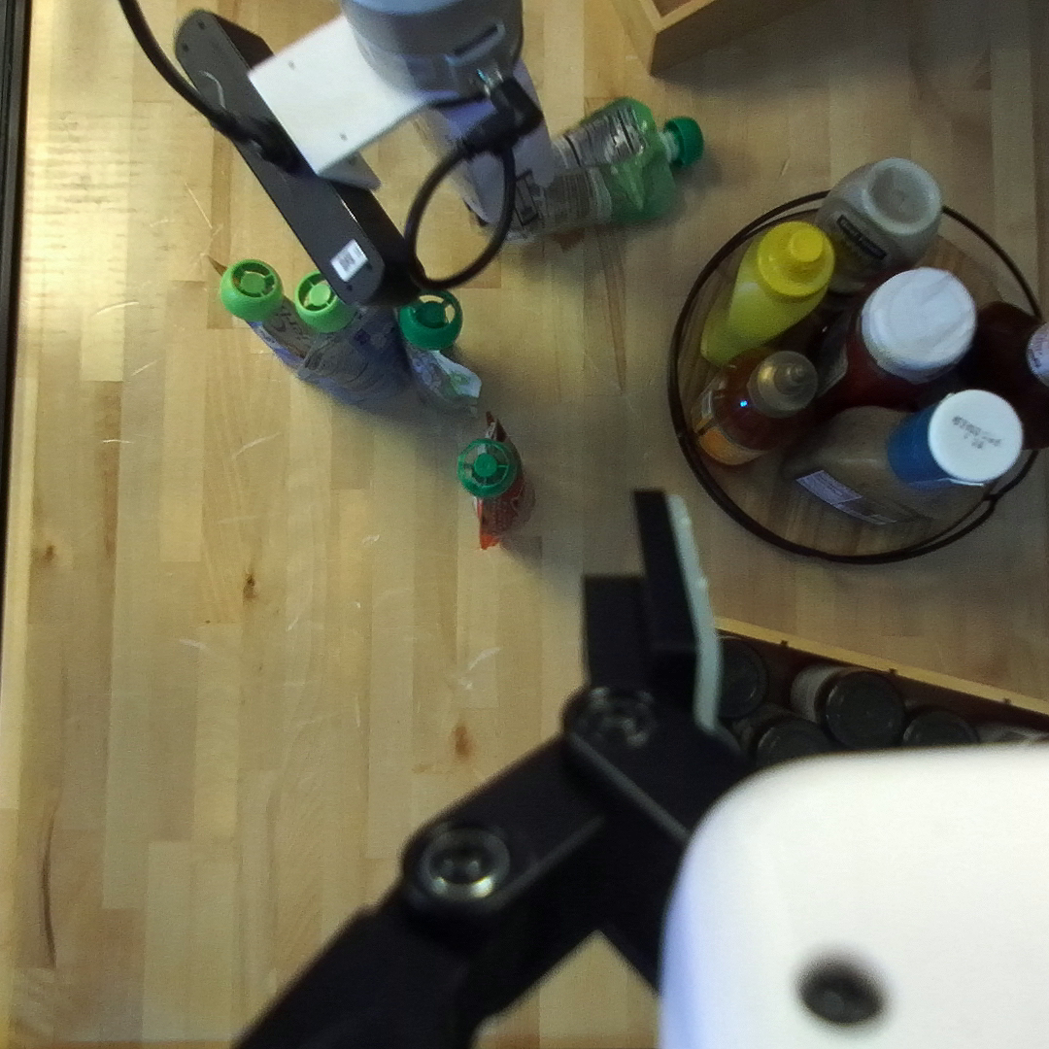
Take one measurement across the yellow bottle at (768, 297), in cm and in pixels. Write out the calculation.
True span ~ 4.1 cm
Edge pixels: (736, 278), (801, 317)
Span in the image = sqrt((801 - 736)**2 + (317 - 278)**2) = 76 px
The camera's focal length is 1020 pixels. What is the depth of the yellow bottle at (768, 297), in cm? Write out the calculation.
Distance = focal length * true span / span in the image = 1020 * 4.1 / 76 = 55.0 cm
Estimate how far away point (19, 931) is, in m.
0.66
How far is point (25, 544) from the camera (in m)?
0.68
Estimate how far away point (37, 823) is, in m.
0.66
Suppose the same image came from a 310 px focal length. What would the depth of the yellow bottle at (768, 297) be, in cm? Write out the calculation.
Distance = focal length * true span / span in the image = 310 * 4.1 / 76 = 16.7 cm
